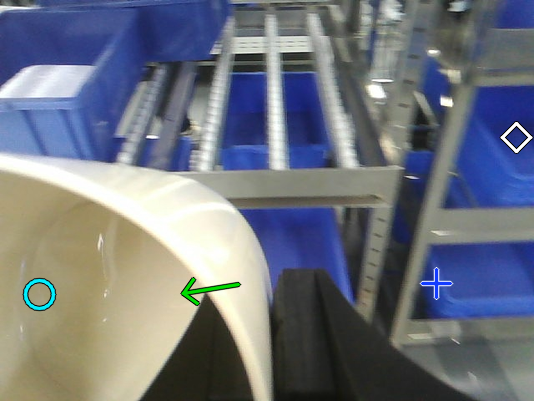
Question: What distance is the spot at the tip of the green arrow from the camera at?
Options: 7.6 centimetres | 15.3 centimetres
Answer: 15.3 centimetres

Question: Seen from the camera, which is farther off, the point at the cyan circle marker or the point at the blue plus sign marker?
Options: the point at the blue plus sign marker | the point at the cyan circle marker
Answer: the point at the blue plus sign marker

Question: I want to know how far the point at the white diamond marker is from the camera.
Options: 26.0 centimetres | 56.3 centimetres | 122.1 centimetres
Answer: 122.1 centimetres

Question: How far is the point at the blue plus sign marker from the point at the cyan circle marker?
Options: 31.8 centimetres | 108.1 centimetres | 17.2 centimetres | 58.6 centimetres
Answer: 108.1 centimetres

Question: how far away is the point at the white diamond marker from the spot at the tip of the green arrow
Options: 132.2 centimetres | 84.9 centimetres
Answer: 132.2 centimetres

